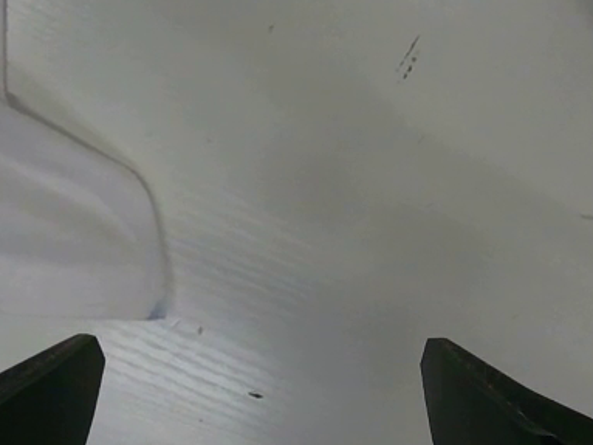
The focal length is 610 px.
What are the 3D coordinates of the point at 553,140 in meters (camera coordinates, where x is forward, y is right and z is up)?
(0.273, 0.113, 0.036)

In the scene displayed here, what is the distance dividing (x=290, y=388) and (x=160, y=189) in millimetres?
107

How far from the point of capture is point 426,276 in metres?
0.275

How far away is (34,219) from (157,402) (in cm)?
9.3

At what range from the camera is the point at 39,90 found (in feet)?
0.705

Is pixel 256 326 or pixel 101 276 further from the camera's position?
pixel 256 326

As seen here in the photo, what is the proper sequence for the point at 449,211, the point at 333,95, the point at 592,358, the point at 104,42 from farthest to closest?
the point at 592,358 > the point at 449,211 > the point at 333,95 > the point at 104,42

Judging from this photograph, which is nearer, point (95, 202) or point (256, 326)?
point (95, 202)

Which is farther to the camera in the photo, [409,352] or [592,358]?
[592,358]

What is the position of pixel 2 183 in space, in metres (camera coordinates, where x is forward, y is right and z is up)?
(0.218, -0.106, 0.014)

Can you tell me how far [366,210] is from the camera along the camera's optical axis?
0.259 meters

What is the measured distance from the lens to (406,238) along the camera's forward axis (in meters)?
0.267

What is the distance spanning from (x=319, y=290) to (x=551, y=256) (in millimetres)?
115

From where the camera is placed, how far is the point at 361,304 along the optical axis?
270 millimetres

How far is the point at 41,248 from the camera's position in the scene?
227 mm

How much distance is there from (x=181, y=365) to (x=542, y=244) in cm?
17.5

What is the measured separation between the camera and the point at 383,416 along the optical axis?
28.9 centimetres

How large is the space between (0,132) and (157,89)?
57 mm

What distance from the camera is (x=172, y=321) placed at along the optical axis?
0.249m

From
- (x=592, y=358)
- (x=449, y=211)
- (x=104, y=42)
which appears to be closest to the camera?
(x=104, y=42)

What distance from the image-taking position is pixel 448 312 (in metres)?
0.283

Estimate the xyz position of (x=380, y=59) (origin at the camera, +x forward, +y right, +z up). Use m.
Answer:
(0.244, 0.033, 0.063)
